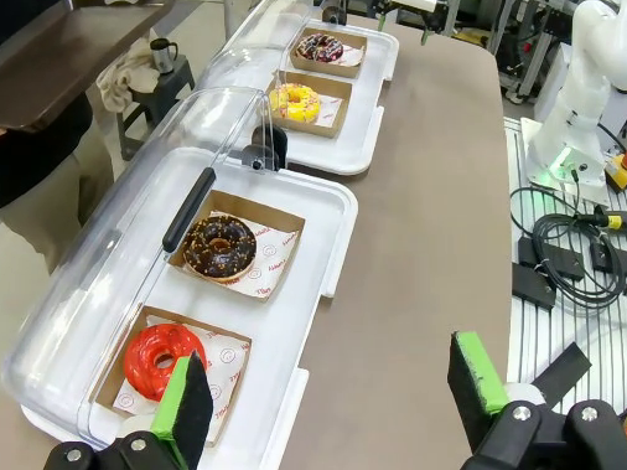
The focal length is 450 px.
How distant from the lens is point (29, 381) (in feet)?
0.998

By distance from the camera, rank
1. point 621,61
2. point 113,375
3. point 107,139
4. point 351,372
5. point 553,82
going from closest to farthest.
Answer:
point 113,375, point 351,372, point 621,61, point 107,139, point 553,82

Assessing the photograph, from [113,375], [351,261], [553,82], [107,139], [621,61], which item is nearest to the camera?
[113,375]

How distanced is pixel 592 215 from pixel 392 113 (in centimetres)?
49.9

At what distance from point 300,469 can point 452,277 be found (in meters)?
0.323

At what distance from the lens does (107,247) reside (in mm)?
383

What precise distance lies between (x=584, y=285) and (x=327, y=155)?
0.569 m

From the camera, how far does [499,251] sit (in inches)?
24.91

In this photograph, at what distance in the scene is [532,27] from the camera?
7.998 ft

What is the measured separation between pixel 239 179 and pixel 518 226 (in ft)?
1.867

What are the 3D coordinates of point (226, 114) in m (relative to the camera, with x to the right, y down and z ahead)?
(-0.095, -0.131, 0.472)

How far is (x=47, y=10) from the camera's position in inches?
20.92

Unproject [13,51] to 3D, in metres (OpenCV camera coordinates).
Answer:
(-0.414, -0.253, 0.486)

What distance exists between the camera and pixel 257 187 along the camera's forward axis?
638mm

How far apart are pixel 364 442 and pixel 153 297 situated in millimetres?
308

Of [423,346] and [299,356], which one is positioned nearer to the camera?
[299,356]

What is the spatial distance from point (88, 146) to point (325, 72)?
48.4cm

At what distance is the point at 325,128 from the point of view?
0.705 m

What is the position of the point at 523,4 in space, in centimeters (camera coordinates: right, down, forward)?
(142.7, -151.7, 249.9)

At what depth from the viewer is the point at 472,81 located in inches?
35.18

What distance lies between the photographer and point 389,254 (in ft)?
2.001

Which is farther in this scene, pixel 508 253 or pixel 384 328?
pixel 508 253

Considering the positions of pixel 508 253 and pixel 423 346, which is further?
pixel 508 253
